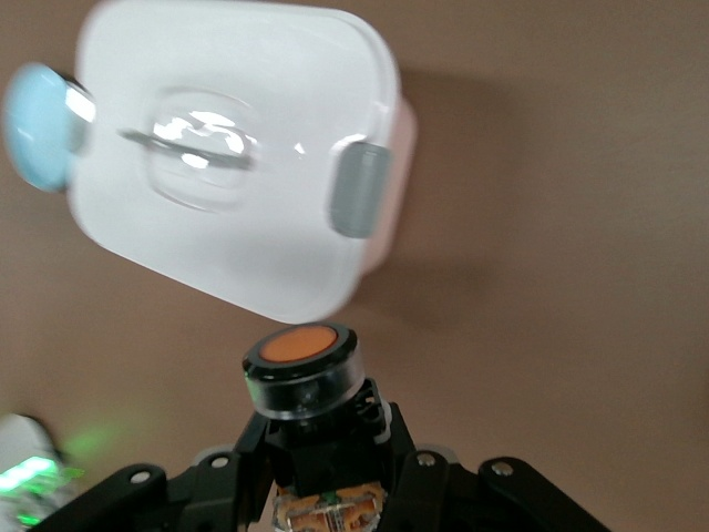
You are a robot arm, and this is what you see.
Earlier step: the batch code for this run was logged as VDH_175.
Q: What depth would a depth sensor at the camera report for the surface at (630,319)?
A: 14.8 inches
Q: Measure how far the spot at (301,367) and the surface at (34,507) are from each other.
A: 39.8 inches
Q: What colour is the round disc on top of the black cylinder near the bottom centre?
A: Orange
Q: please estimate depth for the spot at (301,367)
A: 4.7 inches
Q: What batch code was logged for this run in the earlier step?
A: The batch code logged was VDH_175.
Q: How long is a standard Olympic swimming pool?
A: A standard Olympic swimming pool is 50 metres long.
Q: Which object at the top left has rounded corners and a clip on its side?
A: A lidded container
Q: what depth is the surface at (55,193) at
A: 27.2 inches
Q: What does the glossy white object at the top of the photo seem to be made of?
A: Plastic
